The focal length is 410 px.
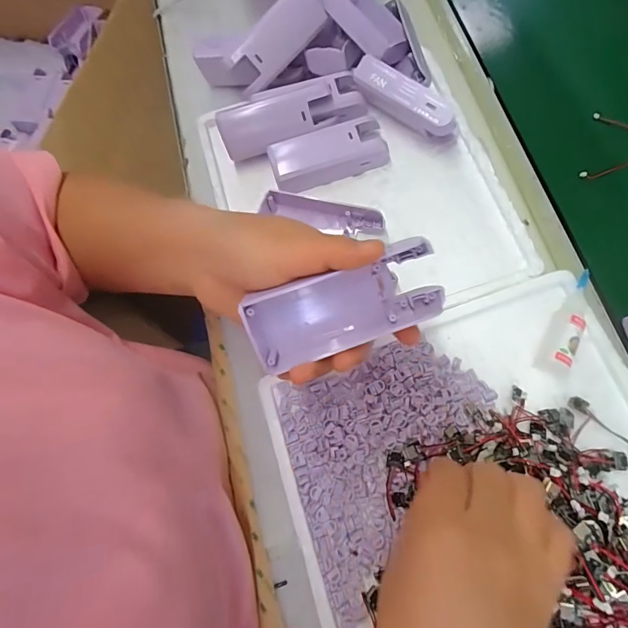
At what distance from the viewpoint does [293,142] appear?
387mm

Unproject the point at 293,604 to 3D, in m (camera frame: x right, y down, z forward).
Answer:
(-0.013, 0.214, 0.313)

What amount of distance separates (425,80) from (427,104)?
0.03m

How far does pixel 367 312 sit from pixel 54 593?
0.19 meters

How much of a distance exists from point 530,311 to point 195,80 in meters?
0.43

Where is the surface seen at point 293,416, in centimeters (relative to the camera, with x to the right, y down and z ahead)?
(-1.4, 8.0, 32.7)

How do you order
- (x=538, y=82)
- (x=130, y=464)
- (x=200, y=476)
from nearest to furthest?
(x=130, y=464)
(x=200, y=476)
(x=538, y=82)

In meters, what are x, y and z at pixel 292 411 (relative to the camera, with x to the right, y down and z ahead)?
(-0.014, 0.076, 0.329)

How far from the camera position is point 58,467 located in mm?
212

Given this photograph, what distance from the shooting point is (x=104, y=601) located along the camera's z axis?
202 mm

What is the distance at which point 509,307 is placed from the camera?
0.32 meters

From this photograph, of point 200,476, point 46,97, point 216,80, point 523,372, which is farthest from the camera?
point 46,97

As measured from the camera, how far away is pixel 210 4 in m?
0.52

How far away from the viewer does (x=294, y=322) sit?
0.24 metres

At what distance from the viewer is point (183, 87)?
0.47 m

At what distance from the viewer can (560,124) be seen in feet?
3.66

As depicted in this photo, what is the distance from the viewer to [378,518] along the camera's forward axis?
29.5 cm

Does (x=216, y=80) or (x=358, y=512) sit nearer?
(x=358, y=512)

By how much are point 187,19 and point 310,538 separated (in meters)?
0.60

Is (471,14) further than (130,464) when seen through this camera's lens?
Yes

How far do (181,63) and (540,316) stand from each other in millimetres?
473

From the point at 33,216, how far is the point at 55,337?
109 millimetres

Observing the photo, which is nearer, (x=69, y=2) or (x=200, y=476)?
(x=200, y=476)
